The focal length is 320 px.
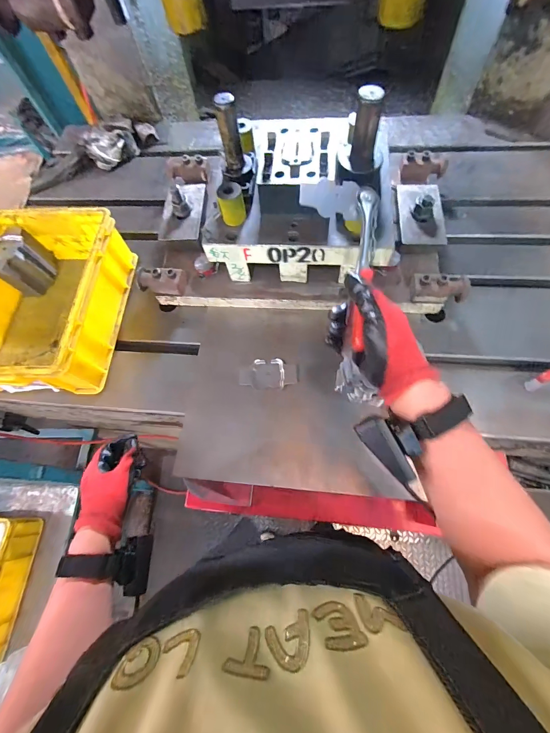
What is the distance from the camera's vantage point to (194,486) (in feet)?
1.747

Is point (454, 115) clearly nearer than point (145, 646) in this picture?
No

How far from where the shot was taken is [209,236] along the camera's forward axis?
0.566 meters

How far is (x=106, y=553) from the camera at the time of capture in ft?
1.385

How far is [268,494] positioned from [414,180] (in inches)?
30.17

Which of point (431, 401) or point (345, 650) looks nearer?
point (345, 650)

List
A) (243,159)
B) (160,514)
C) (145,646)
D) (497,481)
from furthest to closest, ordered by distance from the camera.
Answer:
(160,514) > (243,159) > (497,481) > (145,646)

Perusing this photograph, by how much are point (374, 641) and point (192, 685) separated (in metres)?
0.112

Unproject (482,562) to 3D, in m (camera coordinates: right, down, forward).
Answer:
(0.202, 0.192, 0.312)

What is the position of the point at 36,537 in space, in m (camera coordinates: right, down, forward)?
(-0.755, 0.541, 1.013)

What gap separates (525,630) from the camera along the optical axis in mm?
227

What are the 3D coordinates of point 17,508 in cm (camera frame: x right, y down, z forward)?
(-85.1, 46.7, 105.5)

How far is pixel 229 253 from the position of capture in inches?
22.86

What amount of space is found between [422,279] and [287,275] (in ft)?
0.799

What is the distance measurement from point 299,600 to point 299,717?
0.239 ft

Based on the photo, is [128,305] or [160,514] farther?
[160,514]

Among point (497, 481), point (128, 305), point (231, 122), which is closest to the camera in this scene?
point (497, 481)

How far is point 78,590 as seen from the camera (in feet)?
1.320

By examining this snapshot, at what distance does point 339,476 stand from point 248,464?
0.499 ft

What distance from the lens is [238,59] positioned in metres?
1.634

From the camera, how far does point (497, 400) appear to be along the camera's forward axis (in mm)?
556

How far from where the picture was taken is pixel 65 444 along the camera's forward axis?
104.4 cm

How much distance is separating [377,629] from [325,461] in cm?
32.7
